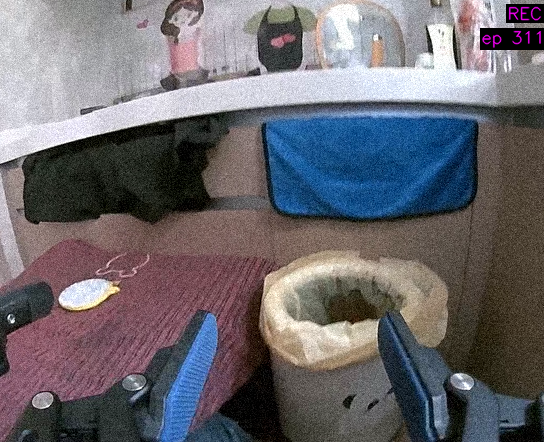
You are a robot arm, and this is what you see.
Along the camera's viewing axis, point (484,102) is 414 mm out.
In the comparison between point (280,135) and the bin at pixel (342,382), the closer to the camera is the bin at pixel (342,382).
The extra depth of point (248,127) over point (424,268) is 76 mm.
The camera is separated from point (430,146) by 475 mm.
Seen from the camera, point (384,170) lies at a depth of 506 mm.
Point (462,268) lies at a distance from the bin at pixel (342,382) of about 324 mm.
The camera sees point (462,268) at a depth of 526 mm.
